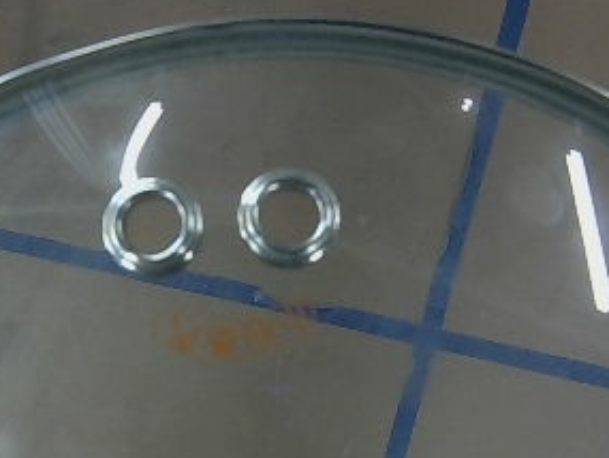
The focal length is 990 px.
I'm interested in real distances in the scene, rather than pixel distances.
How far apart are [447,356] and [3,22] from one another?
0.834 feet

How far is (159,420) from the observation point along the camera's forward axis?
16.15 inches

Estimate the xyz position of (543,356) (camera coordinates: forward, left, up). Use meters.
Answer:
(0.442, -0.104, -0.056)

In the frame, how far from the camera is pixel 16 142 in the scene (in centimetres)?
18.7

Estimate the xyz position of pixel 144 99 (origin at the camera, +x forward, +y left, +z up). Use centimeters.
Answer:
(18.9, 3.1, 2.5)

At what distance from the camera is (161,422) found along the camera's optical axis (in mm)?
411

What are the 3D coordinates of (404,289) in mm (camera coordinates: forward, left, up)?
(444, -44, -27)

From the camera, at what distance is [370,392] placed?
44.8cm

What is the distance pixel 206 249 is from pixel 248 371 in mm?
195

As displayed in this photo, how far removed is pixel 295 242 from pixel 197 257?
0.026m

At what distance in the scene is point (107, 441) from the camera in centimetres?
39.6

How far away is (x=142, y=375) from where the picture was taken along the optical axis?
39.9cm

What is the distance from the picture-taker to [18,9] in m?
0.456

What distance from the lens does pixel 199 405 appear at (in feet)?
1.377

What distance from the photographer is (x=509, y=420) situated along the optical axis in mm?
448

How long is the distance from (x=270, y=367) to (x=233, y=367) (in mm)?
16
